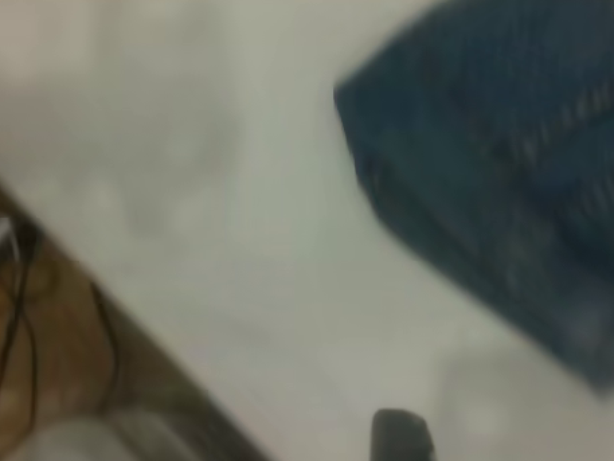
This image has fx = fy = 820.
Question: How far does the surface at [35, 160] lie from the point of view of this shot, in centimetres? Number only.
Answer: 56.6

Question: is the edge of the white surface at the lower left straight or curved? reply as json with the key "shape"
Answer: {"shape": "straight"}

Question: What's the camera's distance to the pants at [551, 131], in centimetres? Number only.
Answer: 50.4

Question: Quick one: depth of the surface at [219, 375], in centimetres? Number only.
Answer: 51.4

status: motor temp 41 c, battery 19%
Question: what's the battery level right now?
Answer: it's at 19%

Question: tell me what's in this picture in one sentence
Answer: a blurry view of a folded piece of blue denim on a white surface, with some dark cables over a brown area at the lower left.

Question: From this vantage point, how far off is the surface at [4, 139], in centimetres? Number only.
Answer: 57.3

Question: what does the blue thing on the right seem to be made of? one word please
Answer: denim

